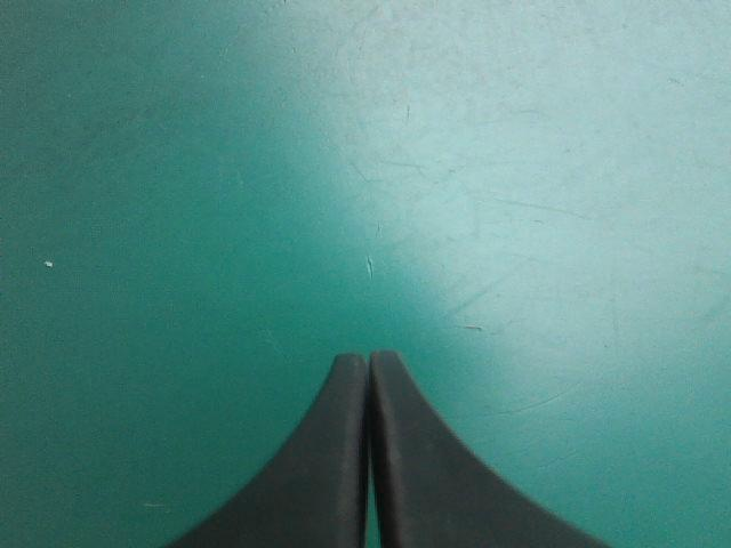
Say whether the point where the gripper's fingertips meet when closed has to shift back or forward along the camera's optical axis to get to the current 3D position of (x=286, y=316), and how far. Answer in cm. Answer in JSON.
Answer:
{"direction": "forward", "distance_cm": 11.9}

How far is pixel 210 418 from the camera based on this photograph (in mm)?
241

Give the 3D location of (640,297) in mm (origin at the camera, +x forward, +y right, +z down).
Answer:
(231, 113, 21)

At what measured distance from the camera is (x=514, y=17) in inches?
9.26

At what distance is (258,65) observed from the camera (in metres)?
0.241

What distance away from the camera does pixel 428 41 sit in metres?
0.237

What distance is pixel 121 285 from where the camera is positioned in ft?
0.798

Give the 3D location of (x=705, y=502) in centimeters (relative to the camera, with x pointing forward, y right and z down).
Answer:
(22.9, 13.9, 10.4)

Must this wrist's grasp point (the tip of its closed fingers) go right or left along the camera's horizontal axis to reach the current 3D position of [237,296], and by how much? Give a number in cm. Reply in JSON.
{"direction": "left", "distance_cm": 5.4}

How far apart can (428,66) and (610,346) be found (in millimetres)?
137

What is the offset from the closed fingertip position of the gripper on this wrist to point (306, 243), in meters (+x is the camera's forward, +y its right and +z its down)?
(0.119, -0.024, -0.032)

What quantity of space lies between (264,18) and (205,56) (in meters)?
0.030

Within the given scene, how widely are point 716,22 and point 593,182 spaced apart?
81 mm

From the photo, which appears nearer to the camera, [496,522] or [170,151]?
[496,522]

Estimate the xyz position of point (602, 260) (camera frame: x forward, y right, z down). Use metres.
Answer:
(0.232, 0.099, 0.006)

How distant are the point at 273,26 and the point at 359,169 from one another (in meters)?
0.071

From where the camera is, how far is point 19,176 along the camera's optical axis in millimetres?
246

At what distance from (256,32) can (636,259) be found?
0.604ft

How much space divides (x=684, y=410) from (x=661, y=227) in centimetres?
7.4

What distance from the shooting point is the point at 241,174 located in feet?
0.789

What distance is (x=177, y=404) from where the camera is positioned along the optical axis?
242 mm

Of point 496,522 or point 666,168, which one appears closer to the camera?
point 496,522

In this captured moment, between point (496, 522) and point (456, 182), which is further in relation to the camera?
point (456, 182)

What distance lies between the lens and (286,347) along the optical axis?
0.239 meters

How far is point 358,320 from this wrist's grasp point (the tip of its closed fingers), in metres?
0.117
